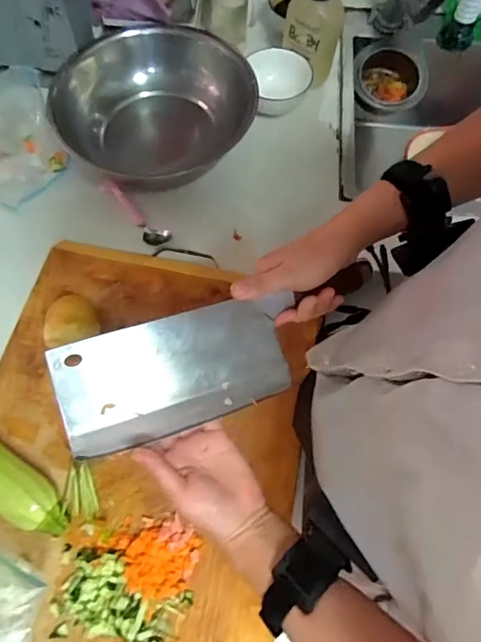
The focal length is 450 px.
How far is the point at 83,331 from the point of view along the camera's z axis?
1.637 feet

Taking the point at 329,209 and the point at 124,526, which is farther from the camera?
the point at 329,209

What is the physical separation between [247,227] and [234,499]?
15.08 inches

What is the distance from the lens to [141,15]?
0.656 m

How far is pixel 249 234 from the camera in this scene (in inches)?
25.58

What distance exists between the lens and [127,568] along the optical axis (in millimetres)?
447

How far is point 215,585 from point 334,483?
171 mm

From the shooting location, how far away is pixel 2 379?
52.4cm

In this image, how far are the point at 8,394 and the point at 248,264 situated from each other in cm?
35.1

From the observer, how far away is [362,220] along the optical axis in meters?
0.401

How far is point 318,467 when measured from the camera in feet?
1.345

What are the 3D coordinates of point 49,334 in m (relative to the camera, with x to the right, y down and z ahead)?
(-0.216, 0.013, 0.500)

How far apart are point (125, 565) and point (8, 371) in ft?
0.828

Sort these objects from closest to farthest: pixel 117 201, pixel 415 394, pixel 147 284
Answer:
1. pixel 415 394
2. pixel 147 284
3. pixel 117 201

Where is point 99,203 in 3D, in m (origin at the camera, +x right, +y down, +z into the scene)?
(-0.208, -0.174, 0.640)

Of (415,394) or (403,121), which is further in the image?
(403,121)

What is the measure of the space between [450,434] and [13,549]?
428 mm

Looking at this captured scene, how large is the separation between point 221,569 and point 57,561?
165mm

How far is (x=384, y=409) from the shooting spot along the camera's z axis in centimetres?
34.2

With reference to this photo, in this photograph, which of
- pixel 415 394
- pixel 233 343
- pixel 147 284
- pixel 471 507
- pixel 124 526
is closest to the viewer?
pixel 471 507

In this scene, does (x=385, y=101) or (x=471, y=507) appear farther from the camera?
(x=385, y=101)

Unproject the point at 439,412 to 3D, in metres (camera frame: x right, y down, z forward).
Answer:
(0.117, 0.053, 0.287)

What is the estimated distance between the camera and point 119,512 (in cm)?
48.6
